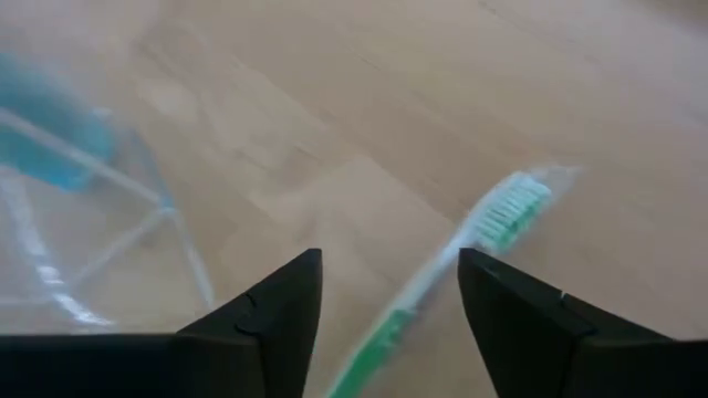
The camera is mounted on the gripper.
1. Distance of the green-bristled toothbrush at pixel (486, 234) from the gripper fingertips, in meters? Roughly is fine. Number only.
0.04
